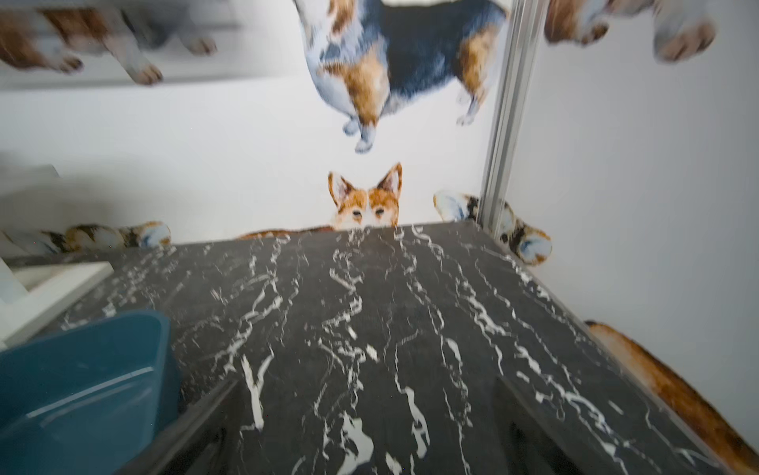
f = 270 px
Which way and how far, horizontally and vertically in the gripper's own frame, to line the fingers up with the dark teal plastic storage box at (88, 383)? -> 27.2 cm left, then 14.1 cm down.
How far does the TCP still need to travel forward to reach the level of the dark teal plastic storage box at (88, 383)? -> 10.7 cm.
